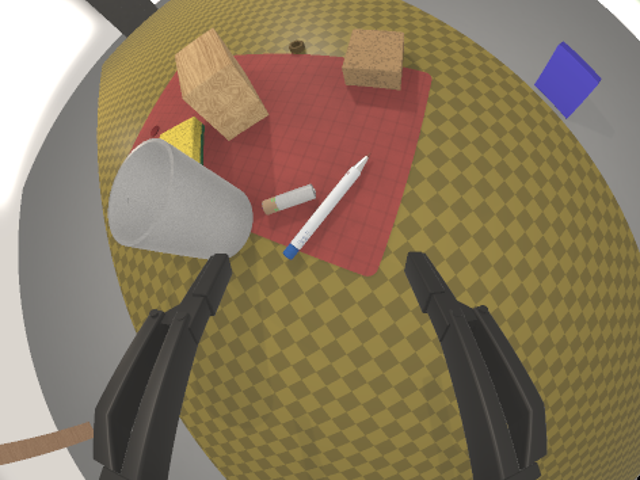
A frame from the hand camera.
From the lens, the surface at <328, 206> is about 221 millimeters away.
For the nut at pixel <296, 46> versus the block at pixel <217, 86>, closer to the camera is the block.
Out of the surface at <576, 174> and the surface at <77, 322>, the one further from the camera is the surface at <77, 322>.
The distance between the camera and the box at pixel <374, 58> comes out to 212 millimeters.
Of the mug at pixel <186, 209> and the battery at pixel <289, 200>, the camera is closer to the mug.
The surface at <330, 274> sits 223 millimeters from the camera.
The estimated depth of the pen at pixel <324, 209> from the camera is 220 millimeters.
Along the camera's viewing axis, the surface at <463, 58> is 222 millimeters out.
